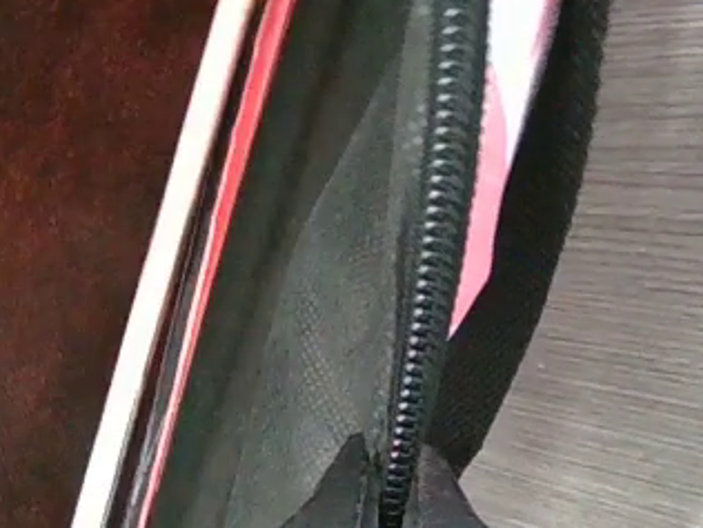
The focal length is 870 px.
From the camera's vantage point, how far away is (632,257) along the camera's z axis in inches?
10.02

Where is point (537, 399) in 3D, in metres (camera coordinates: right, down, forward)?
(0.060, 0.044, 0.275)

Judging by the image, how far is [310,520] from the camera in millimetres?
103

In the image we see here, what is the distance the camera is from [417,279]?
77 millimetres

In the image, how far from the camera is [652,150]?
25.1cm

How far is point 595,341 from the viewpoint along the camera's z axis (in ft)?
0.86

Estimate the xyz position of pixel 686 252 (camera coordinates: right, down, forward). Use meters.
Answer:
(0.096, -0.003, 0.244)

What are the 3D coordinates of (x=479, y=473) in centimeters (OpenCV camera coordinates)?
(4.4, 7.1, 28.9)

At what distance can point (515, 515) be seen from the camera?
280 millimetres

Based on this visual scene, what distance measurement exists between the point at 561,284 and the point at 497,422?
52mm

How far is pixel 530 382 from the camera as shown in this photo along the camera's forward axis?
0.28m

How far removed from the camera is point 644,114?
0.830 feet

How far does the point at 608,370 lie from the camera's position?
259mm
